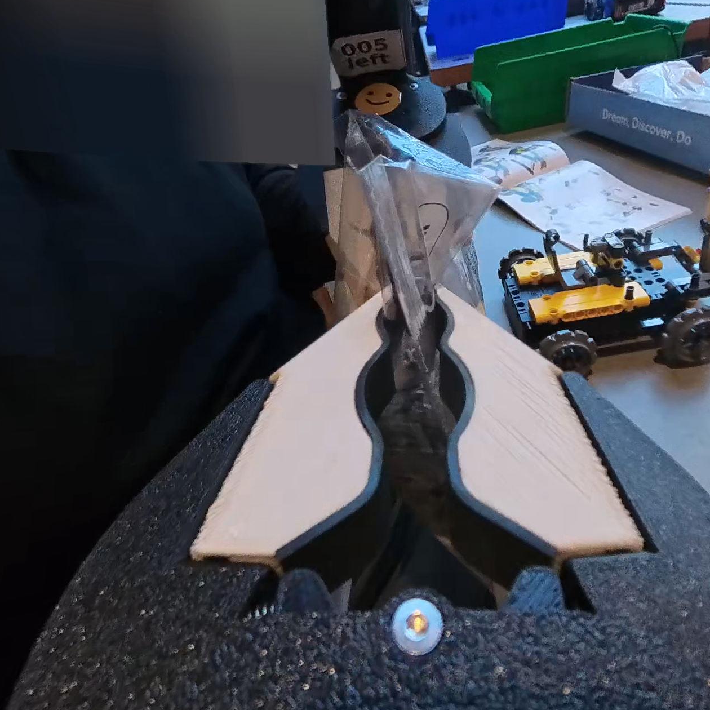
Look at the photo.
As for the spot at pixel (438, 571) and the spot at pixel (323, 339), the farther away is the spot at pixel (438, 571).
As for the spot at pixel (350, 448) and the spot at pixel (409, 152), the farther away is the spot at pixel (409, 152).
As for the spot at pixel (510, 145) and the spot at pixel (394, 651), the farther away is the spot at pixel (510, 145).
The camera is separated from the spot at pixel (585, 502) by 0.066 metres.
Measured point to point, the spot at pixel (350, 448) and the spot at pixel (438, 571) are 0.168 metres apart.
